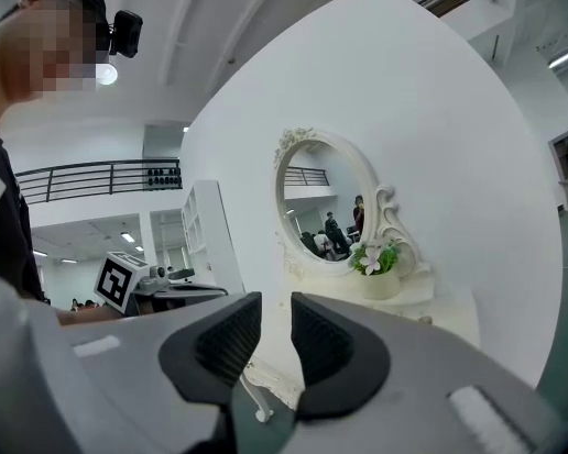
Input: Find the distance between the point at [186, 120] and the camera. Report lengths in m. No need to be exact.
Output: 3.63 m
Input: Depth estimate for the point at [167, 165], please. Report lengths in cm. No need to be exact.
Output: 326 cm
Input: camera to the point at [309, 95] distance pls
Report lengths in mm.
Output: 646 mm
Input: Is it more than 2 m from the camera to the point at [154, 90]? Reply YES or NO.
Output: YES
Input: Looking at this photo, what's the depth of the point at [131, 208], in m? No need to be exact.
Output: 2.49 m
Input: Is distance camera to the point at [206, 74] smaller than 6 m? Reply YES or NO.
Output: YES
